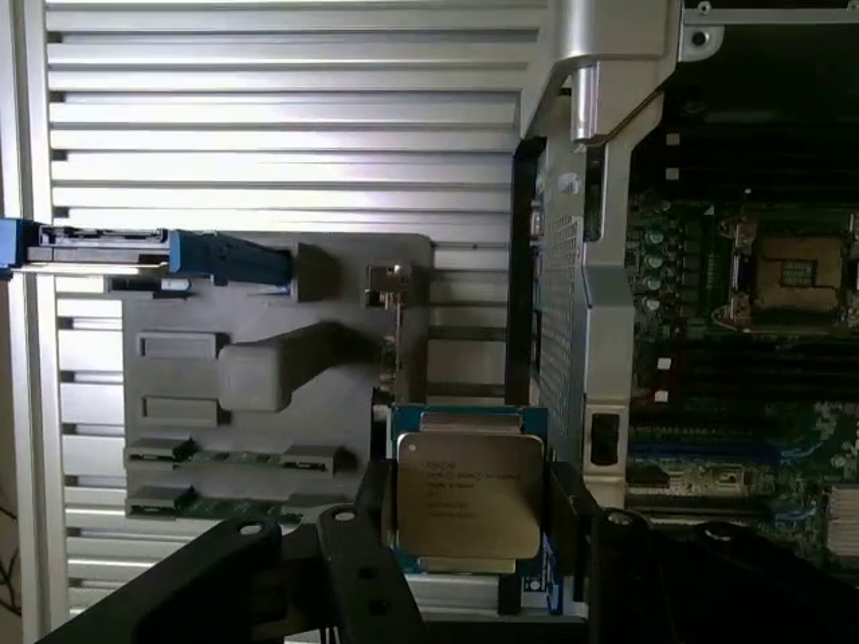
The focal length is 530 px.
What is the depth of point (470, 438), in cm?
13.7
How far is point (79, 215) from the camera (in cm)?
37.5
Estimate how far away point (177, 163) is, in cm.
36.7
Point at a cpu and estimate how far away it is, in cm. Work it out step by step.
Location: (467, 499)
Opposite edges: (464, 571), (470, 410)
Span in pixels = √((470 - 464)² + (571 - 410)²) = 161 px
Real span ≈ 4.2 cm
Distance = focal length · real span / span in pixels = 530 · 4.2 / 161 = 13.8 cm
